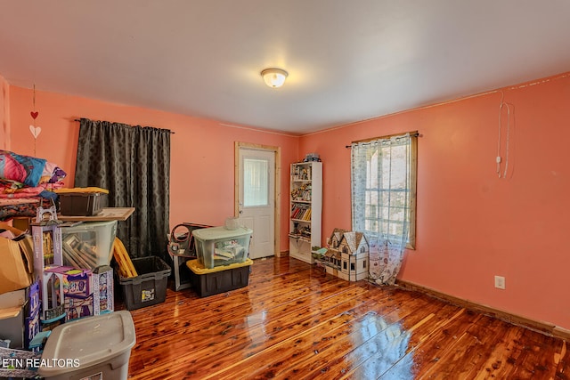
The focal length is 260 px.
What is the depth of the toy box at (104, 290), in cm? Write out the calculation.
Edge pixels: (102, 266), (102, 313)
Actual size ≈ 35.2 cm
Size in the image = 313 - 266 = 47 px
Distance = focal length × actual size / size in the image = 260 × 35.2 / 47 = 194.7 cm
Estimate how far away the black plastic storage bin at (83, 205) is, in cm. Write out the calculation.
Edge pixels: (59, 203), (107, 203)
Actual size ≈ 38.5 cm
Size in the image = 107 - 59 = 48 px
Distance = focal length × actual size / size in the image = 260 × 38.5 / 48 = 208.5 cm
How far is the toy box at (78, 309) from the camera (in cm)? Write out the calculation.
Edge pixels: (64, 308), (93, 308)
Actual size ≈ 17.4 cm
Size in the image = 93 - 64 = 29 px
Distance = focal length × actual size / size in the image = 260 × 17.4 / 29 = 156.0 cm
